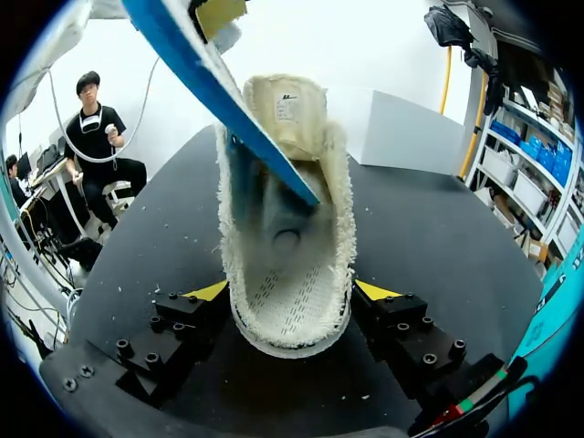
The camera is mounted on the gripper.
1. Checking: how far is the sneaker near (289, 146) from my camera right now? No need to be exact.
0.19 m
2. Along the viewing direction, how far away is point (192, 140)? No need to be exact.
0.43 m
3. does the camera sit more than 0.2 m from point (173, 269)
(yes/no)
no
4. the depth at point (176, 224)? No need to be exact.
0.18 m
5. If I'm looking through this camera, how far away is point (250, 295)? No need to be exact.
0.11 m
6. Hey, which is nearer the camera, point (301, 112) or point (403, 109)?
point (301, 112)
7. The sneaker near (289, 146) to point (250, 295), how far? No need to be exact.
0.14 m
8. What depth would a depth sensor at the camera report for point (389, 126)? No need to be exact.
0.28 m
